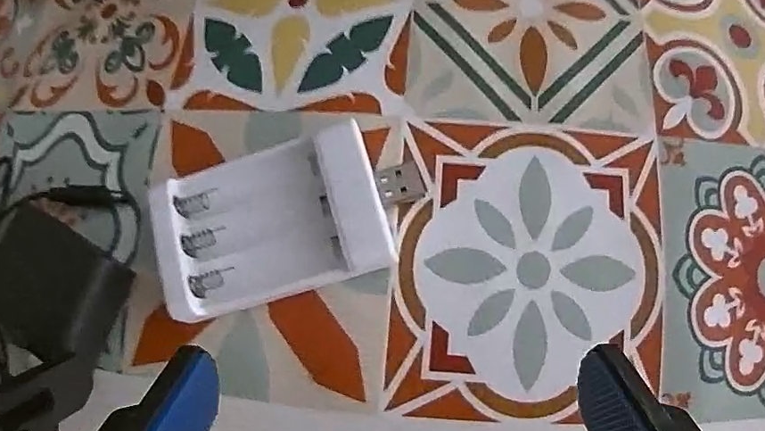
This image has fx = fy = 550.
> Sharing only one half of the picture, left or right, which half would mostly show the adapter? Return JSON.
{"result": "left"}
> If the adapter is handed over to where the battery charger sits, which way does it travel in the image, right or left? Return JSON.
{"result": "right"}
